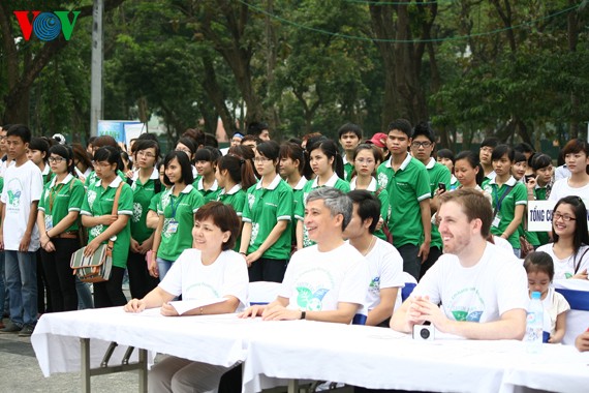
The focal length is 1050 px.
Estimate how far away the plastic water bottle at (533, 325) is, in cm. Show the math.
Endpoints: (539, 291), (531, 352)
True span ≈ 31.4 cm
Apparent span = √((539 - 531)² + (352 - 291)²) = 62 px
Distance = focal length · true span / apparent span = 1050 · 31.4 / 62 = 531.8 cm
